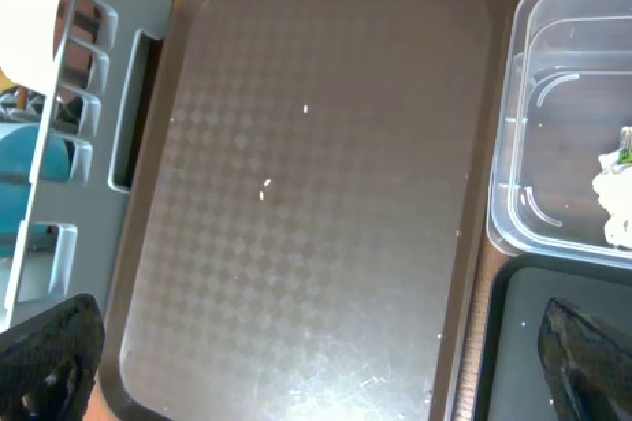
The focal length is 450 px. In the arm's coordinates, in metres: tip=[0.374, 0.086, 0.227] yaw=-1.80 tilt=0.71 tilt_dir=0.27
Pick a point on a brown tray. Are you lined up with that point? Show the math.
Brown tray: pixel (293, 283)
Spot straight below the gripper: (442, 280)
Error right in the image ~ -0.112 m
Error up in the image ~ -0.006 m
Image right, in the arm's axes = (cos(yaw), sin(yaw)) = (cos(-1.80), sin(-1.80)) = (-0.227, -0.974)
Image up, in the arm's axes = (-sin(yaw), cos(yaw)) = (0.974, -0.227)
Move = error right * image right + error up * image up = -0.112 * (-0.227, -0.974) + (-0.006) * (0.974, -0.227) = (0.020, 0.110) m
New position = tip + move = (0.374, 0.086) + (0.020, 0.110) = (0.394, 0.196) m
Distance to move = sqrt(0.020**2 + 0.110**2) = 0.112 m
Lined up (within 0.02 m)? 0.112 >= 0.02, so no
